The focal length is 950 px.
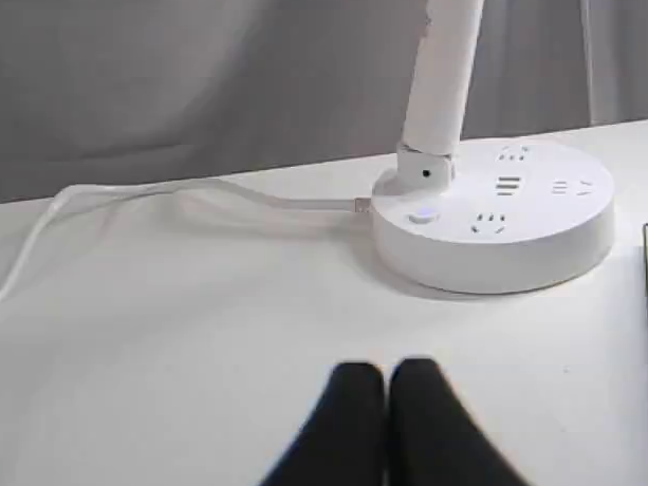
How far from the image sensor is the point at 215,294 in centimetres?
55.2

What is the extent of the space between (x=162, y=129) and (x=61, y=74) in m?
0.15

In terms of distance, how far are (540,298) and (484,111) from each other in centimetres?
79.0

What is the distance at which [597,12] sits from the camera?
1.22 m

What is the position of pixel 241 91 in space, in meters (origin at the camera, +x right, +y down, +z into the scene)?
(-0.112, -0.207, 1.298)

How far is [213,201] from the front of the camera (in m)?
0.66

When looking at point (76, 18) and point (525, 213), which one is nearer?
point (525, 213)

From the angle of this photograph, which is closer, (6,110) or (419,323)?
(419,323)

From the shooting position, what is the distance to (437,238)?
52.2cm

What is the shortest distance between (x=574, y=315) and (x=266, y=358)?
16.2 centimetres

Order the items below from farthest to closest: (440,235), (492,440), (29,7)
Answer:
(29,7) > (440,235) > (492,440)

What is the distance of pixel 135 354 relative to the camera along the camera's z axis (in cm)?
51.0

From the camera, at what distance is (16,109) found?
1.31 metres

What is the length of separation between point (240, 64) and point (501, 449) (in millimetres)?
948

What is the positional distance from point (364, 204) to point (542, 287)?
131 mm

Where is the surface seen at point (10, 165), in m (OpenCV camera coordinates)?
(-0.434, -0.109, 1.345)

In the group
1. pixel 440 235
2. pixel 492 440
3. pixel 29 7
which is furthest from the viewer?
pixel 29 7

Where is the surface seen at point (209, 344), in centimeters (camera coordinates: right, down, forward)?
(-6.0, 5.4, 51.0)

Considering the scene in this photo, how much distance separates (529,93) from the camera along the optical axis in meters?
1.25

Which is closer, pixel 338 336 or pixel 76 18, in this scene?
pixel 338 336

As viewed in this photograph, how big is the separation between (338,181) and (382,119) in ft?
2.19

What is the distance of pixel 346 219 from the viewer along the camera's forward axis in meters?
0.62

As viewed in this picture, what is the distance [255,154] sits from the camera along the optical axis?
133.6cm
